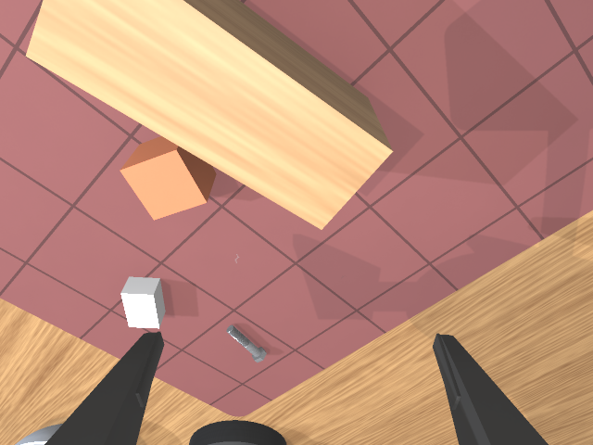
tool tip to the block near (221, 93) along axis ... 4.6 cm
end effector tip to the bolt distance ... 16.2 cm
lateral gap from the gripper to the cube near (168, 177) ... left 5.9 cm
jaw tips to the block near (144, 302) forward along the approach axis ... 8.7 cm
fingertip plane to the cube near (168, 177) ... 7.6 cm
